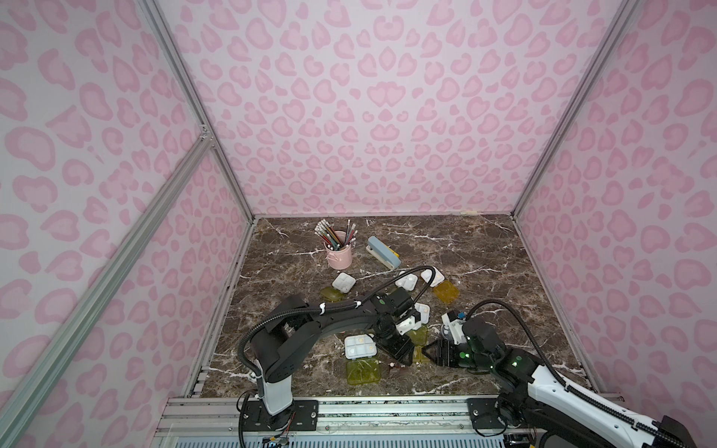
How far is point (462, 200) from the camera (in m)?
1.220
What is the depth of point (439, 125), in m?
0.970
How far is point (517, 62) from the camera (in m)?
0.823
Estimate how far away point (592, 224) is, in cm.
87.1
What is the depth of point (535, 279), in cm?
102.2
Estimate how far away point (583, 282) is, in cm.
91.4
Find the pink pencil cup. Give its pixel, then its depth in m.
(340, 254), 0.988 m
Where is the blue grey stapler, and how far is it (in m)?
(381, 250), 1.052 m
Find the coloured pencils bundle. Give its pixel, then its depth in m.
(334, 241), 1.021 m
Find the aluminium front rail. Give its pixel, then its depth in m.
(427, 423), 0.739 m
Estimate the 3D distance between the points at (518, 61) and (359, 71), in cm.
46.9
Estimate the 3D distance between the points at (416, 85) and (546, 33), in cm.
36.7
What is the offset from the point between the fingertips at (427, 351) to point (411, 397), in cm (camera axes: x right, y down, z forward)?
-5.1, 12.0, -2.1
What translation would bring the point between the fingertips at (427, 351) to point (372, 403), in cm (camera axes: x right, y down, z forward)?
-16.1, 13.5, -2.5
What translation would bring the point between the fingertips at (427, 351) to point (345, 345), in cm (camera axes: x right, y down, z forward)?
-24.2, 0.5, 6.0
